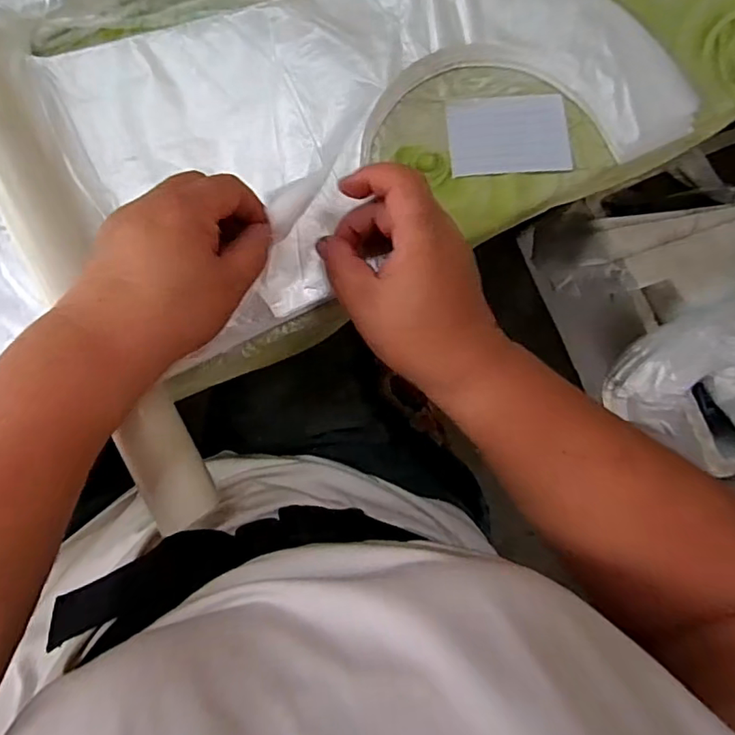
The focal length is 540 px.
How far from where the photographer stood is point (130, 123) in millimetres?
331

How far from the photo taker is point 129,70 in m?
0.33

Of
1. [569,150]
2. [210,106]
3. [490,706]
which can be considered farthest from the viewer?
[569,150]

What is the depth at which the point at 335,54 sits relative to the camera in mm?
347

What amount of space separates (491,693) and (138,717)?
122 mm

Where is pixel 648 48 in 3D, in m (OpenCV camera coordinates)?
(0.202, -0.234, 0.381)

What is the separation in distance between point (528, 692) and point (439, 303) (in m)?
0.17

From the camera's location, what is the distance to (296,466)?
15.92 inches

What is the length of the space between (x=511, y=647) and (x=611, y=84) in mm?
360

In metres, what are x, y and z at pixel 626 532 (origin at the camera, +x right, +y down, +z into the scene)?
(0.137, 0.084, 0.321)

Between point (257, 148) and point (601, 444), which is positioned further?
point (257, 148)

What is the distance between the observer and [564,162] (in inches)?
15.21

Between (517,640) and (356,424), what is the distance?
25.7 cm

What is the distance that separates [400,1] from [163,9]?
0.562ft

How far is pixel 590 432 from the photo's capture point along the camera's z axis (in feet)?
1.02

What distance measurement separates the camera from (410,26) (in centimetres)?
35.5

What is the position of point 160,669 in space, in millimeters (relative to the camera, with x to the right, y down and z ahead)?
(-80, 111, 216)

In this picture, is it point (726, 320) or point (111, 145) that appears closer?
point (111, 145)

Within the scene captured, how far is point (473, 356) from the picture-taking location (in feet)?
0.99

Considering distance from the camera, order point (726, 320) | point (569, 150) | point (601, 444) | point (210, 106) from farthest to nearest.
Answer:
point (726, 320)
point (569, 150)
point (210, 106)
point (601, 444)

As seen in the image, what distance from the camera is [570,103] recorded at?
388 mm

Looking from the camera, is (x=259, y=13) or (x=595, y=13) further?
(x=595, y=13)

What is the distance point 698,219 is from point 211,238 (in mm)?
767
